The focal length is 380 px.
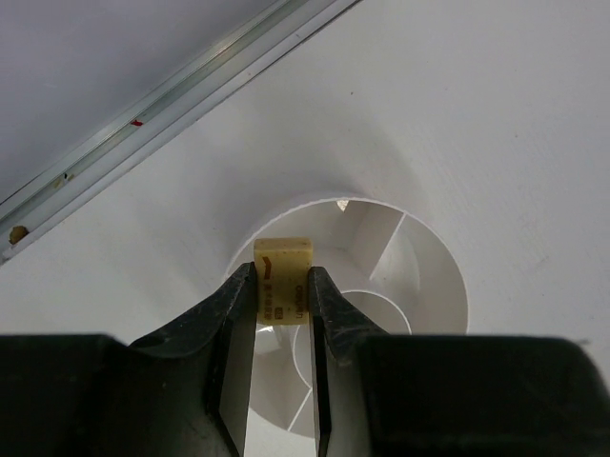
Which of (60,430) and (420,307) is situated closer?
(60,430)

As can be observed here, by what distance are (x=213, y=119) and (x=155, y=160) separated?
0.054 metres

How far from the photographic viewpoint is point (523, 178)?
0.991 ft

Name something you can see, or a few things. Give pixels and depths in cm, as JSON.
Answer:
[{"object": "tan block", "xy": [283, 256], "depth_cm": 13.8}, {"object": "round white dish", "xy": [439, 277], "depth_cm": 22.9}]

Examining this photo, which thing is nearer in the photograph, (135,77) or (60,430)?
(60,430)

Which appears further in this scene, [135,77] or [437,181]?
[437,181]

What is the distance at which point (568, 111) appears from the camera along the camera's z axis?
0.295 meters

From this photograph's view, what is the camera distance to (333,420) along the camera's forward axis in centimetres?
6.4

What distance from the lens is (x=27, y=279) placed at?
290 millimetres

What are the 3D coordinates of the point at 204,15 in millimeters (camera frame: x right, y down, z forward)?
(-64, -149, 254)

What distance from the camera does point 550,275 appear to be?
31.9 centimetres

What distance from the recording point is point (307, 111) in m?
0.282

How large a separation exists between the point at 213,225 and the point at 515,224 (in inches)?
9.70

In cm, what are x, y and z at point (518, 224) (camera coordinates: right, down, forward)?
(18.3, -0.7, 30.9)

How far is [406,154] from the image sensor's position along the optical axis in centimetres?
29.3

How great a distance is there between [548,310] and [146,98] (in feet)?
1.278

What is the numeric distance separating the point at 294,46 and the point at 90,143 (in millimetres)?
189

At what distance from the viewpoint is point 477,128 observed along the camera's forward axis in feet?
0.960
